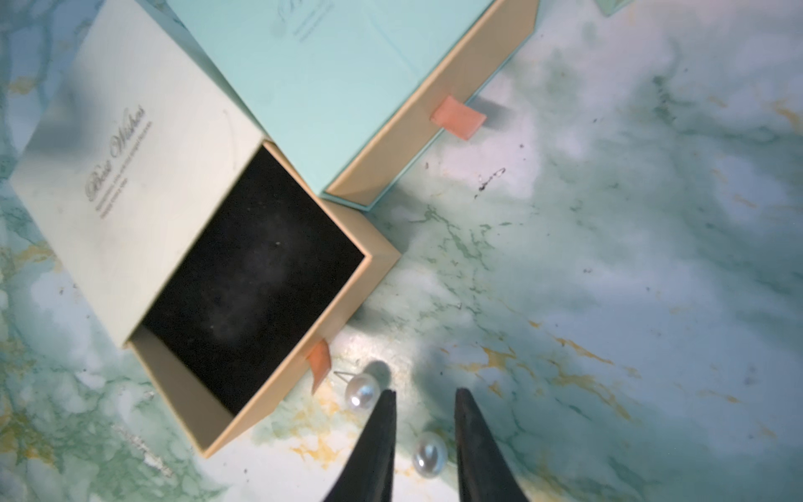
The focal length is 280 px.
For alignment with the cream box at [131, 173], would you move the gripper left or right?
left
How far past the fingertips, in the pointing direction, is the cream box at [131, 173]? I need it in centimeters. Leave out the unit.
4.0
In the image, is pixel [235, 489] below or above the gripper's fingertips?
below
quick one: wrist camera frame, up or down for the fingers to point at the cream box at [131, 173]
up
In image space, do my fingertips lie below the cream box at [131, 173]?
yes
